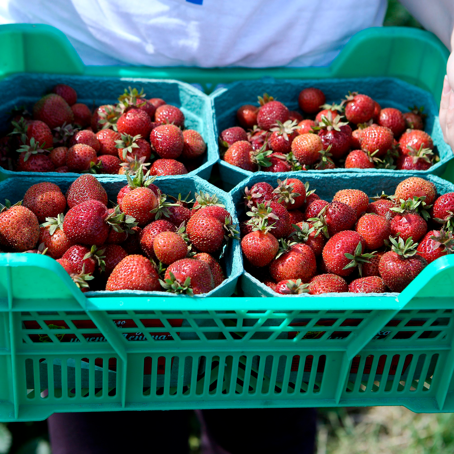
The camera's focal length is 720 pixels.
- How much distance separates the camera from the strawberry with green calyx at (400,264)? [metres] Number only.
= 0.534
- Hey, how wide's the large strawberry at (134,275)? [metres] Number only.
= 0.035
- Would you say the strawberry with green calyx at (400,264) is wider than 0.02 m?
= yes
- How far into the scene is the large strawberry at (134,275), counting from the camera? [metres] Number only.
= 0.503
- How far do you reckon the large strawberry at (134,275) is from the strawberry with green calyx at (400,264)? [metres] Number only.
= 0.196
